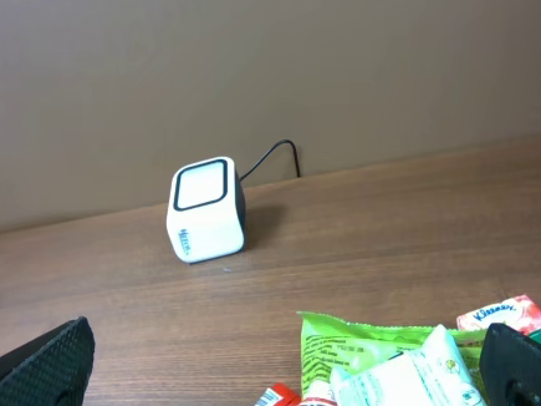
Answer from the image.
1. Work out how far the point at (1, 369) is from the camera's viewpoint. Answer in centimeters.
7.0 centimeters
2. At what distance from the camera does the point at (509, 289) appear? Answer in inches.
12.7 inches
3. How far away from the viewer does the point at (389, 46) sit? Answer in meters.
0.523 meters
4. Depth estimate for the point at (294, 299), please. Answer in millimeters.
394 millimeters
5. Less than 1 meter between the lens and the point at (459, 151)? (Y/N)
Y
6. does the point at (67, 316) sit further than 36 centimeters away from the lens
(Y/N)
Y
